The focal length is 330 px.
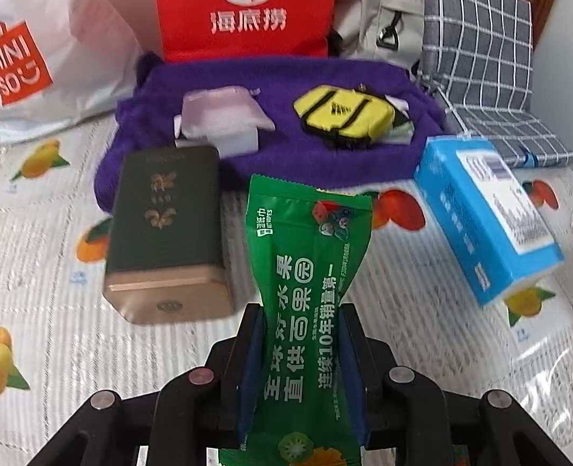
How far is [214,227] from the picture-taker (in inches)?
8.06

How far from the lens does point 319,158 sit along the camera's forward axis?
0.285 meters

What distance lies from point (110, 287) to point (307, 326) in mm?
127

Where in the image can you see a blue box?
(486, 212)

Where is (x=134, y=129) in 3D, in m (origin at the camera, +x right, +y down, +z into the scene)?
(-0.148, -0.099, 0.282)

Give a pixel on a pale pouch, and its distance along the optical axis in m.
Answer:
(220, 116), 0.311 m

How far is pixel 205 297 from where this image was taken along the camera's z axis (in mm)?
200

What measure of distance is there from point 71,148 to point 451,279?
43.4 centimetres

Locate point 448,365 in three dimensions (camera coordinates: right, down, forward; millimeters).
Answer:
(125, 103, 217)

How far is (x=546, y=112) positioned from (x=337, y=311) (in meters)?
0.752

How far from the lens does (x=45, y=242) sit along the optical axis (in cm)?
25.4

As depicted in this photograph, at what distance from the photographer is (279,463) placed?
0.093 metres

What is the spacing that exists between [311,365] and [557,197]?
45.5cm

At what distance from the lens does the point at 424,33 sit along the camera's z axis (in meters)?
0.352

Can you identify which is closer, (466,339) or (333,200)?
(333,200)

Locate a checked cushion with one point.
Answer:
(481,47)

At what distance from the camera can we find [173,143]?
0.311 metres

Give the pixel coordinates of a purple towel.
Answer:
(273, 159)

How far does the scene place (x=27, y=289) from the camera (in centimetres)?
22.4

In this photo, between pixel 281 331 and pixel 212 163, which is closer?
pixel 281 331

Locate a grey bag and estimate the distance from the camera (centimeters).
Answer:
[380,15], 38.8 centimeters

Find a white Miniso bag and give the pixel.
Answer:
(28,31)

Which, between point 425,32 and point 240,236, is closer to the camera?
point 240,236
